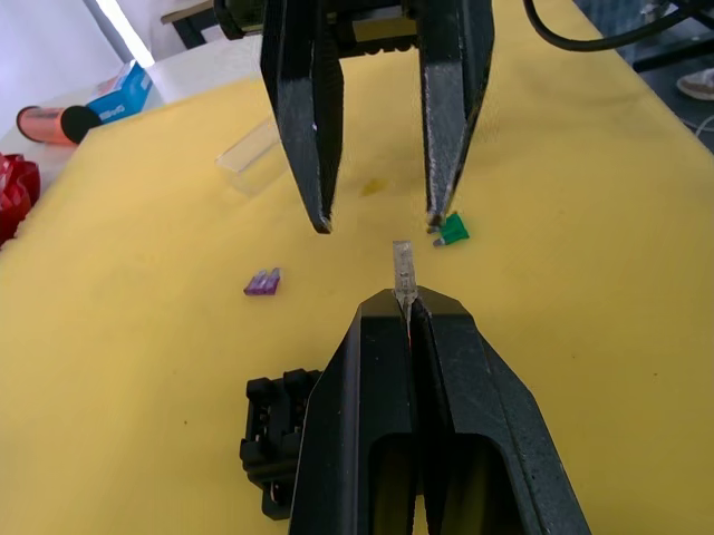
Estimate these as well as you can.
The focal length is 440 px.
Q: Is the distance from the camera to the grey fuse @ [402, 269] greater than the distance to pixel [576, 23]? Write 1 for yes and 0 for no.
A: 0
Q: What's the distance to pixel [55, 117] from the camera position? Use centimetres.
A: 52 centimetres
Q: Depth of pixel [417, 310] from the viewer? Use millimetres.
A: 82 millimetres
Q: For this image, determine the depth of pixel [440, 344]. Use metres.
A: 0.07 metres
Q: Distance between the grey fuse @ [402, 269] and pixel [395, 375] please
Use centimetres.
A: 3 centimetres
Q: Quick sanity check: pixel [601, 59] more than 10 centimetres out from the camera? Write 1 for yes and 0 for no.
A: 1
